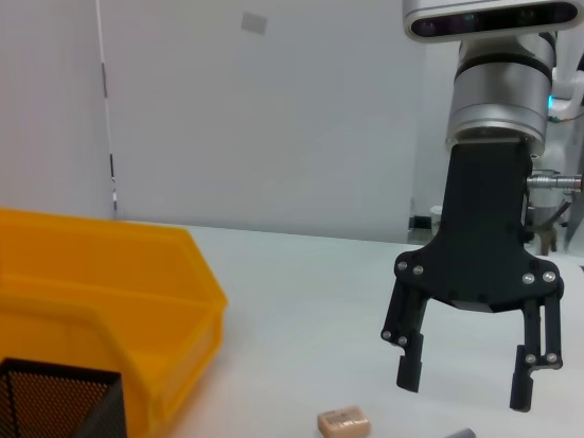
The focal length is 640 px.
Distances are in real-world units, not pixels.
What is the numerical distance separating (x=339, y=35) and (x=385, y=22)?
5.4cm

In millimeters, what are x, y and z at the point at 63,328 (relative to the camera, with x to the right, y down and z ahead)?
(-147, 70, 410)

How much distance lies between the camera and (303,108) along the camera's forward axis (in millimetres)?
811

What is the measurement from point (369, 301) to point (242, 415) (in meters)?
0.23

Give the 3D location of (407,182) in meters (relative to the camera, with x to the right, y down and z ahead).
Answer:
(0.145, -0.045, 0.819)

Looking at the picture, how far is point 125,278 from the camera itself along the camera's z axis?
1.765 ft

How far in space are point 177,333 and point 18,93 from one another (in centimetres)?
31.6

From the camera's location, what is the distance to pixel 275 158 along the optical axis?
83.7 cm

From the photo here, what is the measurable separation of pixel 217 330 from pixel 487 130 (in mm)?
267

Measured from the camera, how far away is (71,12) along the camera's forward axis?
75.3cm

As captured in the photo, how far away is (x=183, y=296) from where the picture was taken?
0.53 meters

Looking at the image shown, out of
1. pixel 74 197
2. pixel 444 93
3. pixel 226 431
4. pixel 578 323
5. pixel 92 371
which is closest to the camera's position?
pixel 92 371

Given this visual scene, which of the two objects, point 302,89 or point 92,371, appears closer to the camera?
point 92,371

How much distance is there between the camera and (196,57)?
81.3 cm

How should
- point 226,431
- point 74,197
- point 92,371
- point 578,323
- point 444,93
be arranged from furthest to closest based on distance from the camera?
point 444,93
point 74,197
point 578,323
point 226,431
point 92,371

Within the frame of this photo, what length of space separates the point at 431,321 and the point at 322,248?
203 millimetres

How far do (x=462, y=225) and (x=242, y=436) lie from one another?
8.83 inches

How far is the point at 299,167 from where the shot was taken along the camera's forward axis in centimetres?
83.6

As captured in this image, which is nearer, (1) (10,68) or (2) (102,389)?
(2) (102,389)

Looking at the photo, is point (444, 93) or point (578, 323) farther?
point (444, 93)

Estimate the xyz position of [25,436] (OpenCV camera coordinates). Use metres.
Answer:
(-0.154, 0.126, 0.369)

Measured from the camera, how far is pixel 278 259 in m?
0.77

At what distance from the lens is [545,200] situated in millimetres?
1836
